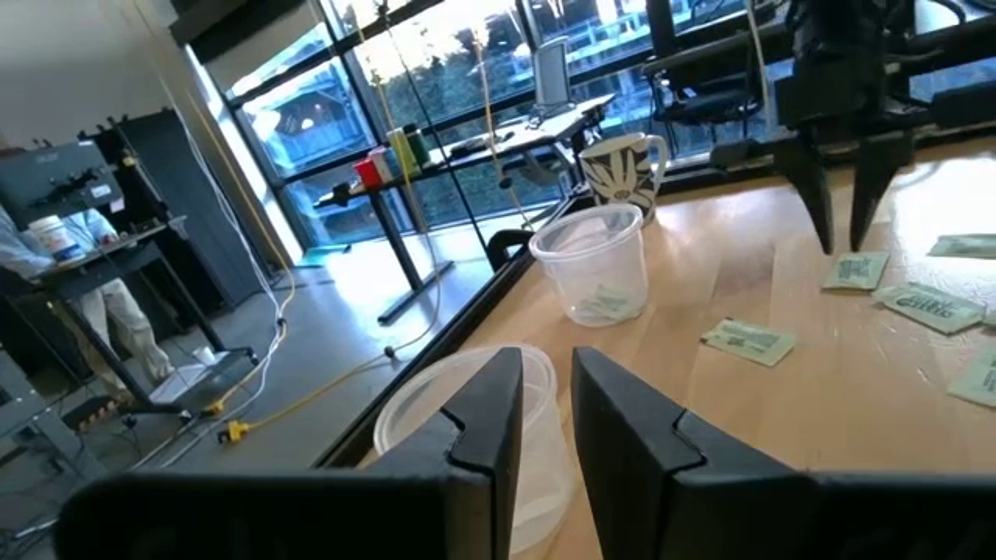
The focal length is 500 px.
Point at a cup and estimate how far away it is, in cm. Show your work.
Location: (620, 176)
Edge pixels: (581, 164), (660, 182)
Span in pixels = √((660 - 581)² + (182 - 164)²) = 81 px
Real span ≈ 10.3 cm
Depth = focal length × real span / span in pixels = 500 × 10.3 / 81 = 63.6 cm
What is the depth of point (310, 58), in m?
4.04
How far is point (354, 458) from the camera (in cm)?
41.5
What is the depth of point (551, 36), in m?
3.26
